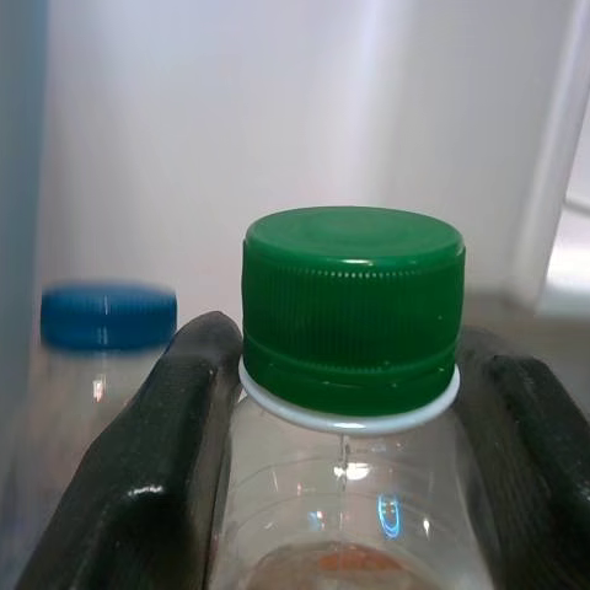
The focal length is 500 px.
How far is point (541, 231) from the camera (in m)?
0.182
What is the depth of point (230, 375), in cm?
7.7
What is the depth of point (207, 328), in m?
0.093
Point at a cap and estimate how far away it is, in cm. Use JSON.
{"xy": [354, 307], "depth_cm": 6.0}
